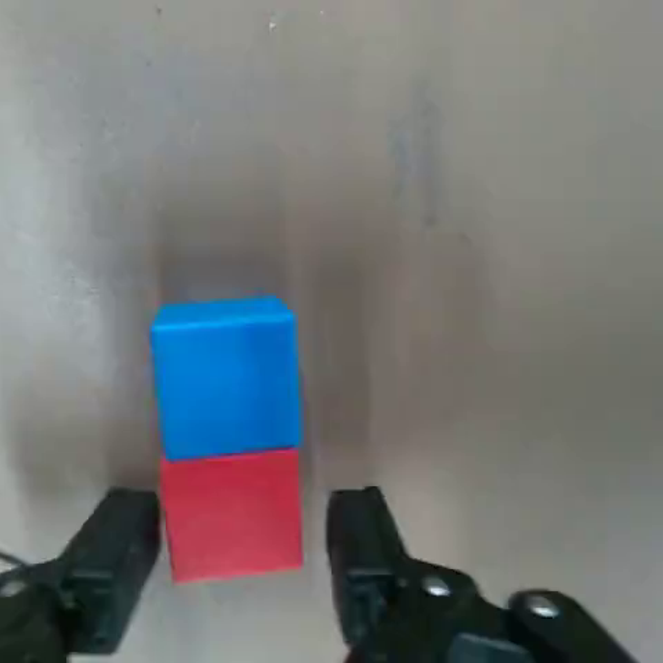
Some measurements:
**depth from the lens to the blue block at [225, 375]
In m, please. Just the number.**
0.128

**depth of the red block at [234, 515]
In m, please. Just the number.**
0.137

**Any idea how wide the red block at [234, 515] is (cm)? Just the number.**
3.5

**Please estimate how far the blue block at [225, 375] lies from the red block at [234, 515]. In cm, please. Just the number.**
3.8

